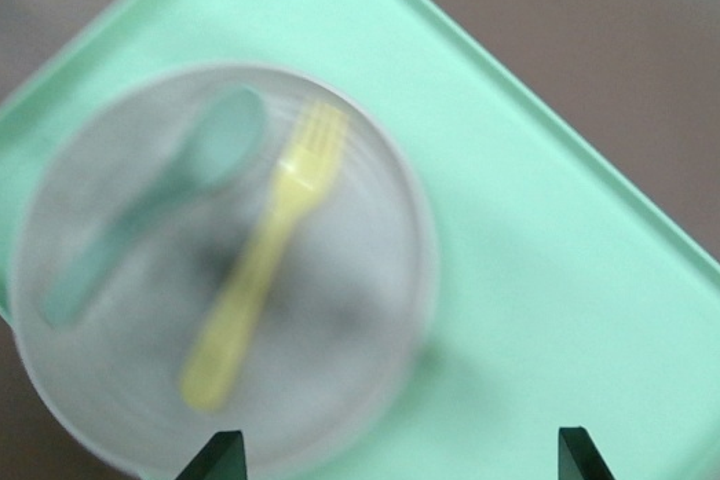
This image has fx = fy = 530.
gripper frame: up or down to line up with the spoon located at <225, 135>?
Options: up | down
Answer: up
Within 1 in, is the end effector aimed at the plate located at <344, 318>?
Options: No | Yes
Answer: No
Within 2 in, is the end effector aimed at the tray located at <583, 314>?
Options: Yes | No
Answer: No
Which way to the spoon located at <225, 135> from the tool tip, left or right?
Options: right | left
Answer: left
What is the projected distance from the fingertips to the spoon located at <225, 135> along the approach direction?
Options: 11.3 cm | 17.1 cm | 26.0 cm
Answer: 11.3 cm
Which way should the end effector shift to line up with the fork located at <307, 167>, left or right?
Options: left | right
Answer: left
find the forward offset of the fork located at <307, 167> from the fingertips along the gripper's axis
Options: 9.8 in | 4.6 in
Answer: 4.6 in
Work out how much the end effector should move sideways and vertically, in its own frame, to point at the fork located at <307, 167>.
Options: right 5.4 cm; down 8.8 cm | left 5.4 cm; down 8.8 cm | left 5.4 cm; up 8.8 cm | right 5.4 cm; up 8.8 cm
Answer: left 5.4 cm; up 8.8 cm
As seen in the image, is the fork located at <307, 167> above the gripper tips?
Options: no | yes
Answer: yes
